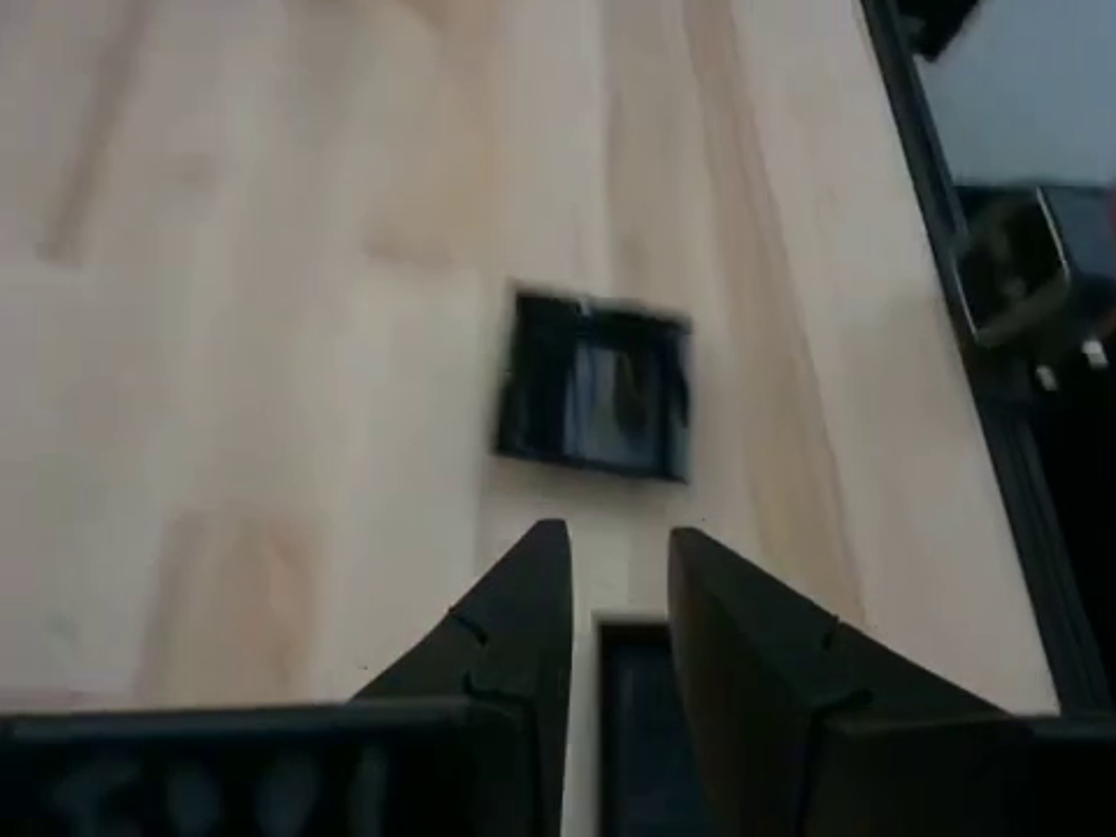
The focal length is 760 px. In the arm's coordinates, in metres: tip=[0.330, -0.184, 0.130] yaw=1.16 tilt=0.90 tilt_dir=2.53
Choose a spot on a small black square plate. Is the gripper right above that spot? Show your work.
Small black square plate: at (591, 415)
Where the gripper would land: (495, 697)
Offset right in the picture ≈ 0.023 m
Offset up in the picture ≈ 0.081 m
Picture right, in the arm's axes = (cos(yaw), sin(yaw)) = (cos(1.16), sin(1.16)) = (0.399, 0.917)
Picture up, in the arm's axes = (-sin(yaw), cos(yaw)) = (-0.917, 0.399)
Move = offset right × picture right + offset up × picture up = 0.023 × (0.399, 0.917) + 0.081 × (-0.917, 0.399) = (-0.065, 0.053) m
New position = tip + move = (0.330, -0.184) + (-0.065, 0.053) = (0.265, -0.131) m
Distance to move = √((-0.065)² + 0.053²) = 0.084 m
Lined up (within 0.02 m)? 0.084 ≥ 0.02, so no
